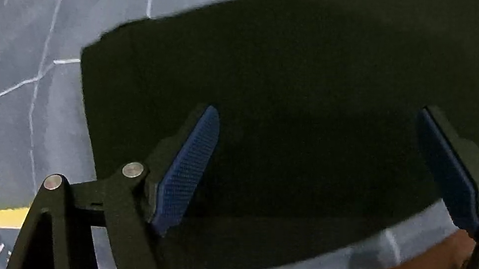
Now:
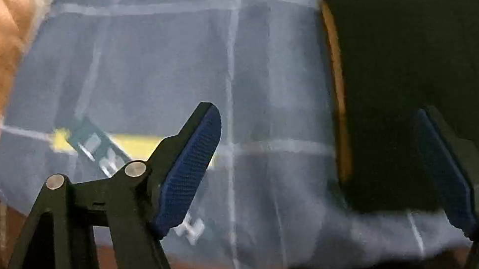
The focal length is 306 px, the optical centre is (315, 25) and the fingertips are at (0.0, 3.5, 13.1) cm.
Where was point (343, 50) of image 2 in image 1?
[91, 104]
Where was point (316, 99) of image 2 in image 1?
[82, 156]
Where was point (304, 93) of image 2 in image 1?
[74, 152]
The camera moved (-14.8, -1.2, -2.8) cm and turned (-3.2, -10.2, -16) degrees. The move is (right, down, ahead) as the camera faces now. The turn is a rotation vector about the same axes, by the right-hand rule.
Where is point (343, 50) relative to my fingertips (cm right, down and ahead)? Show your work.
In image 1: (91, 104)
Lens distortion: too large to triangulate
Depth by eye ≈ 21.8 cm
Right of the camera = (x - centre x) * depth / focal length = (343 - 315) * 21.8 / 306 = 2.0 cm
Down from the camera = (y - centre y) * depth / focal length = (50 - 25) * 21.8 / 306 = 1.8 cm
From the fingertips = (right, down, depth) - fingertips = (2.0, 1.8, 21.8) - (0.0, 3.5, 13.1) = (2.0, -1.7, 8.7) cm
Between the fingers? no
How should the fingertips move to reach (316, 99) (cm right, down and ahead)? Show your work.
In image 1: (82, 156)
Lens distortion: too large to triangulate
Depth by eye ≈ 21.0 cm
Right of the camera = (x - centre x) * depth / focal length = (316 - 315) * 21.0 / 306 = 0.1 cm
Down from the camera = (y - centre y) * depth / focal length = (99 - 25) * 21.0 / 306 = 5.1 cm
From the fingertips = (right, down, depth) - fingertips = (0.1, 5.1, 21.0) - (0.0, 3.5, 13.1) = (0.1, 1.6, 7.9) cm
Between the fingers? no
